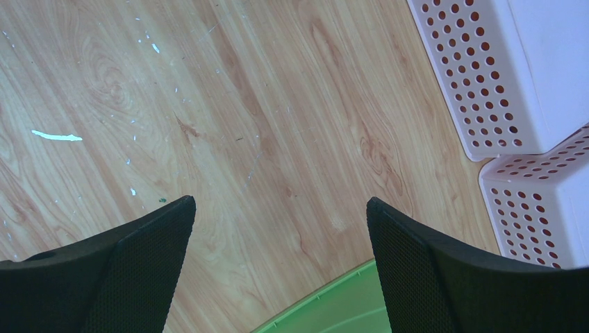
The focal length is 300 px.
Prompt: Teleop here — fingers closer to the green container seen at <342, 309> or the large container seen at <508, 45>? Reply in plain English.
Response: It's the green container that's closer.

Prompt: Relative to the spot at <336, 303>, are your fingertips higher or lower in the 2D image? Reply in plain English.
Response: In the 2D image, the fingertips appear higher than the spot at <336, 303>.

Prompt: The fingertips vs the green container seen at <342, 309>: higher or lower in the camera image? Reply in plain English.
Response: In the camera image, the fingertips appear higher than the green container seen at <342, 309>.

